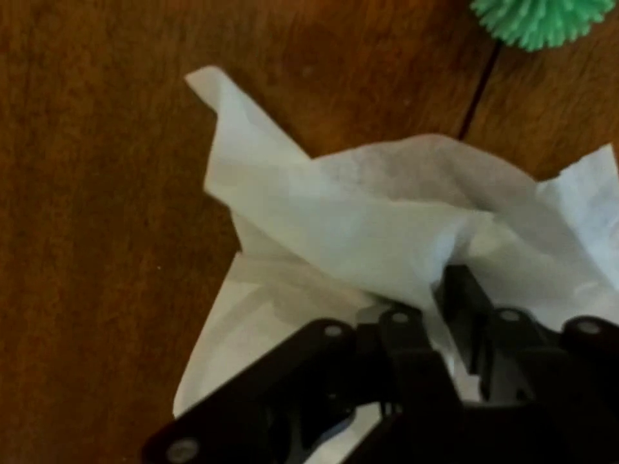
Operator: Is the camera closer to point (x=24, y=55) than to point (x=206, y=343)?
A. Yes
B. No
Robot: A. Yes
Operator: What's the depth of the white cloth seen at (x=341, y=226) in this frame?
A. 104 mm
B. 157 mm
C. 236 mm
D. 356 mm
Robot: B. 157 mm
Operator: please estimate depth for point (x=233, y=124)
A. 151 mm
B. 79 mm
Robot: A. 151 mm
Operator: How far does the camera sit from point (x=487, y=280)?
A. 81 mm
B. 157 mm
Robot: B. 157 mm
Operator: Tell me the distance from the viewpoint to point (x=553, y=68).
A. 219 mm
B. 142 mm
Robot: B. 142 mm
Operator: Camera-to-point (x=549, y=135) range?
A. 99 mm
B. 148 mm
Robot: B. 148 mm
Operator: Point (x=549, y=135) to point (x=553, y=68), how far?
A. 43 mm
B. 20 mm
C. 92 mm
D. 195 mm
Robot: B. 20 mm
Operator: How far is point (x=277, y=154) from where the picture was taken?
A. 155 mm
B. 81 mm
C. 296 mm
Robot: A. 155 mm
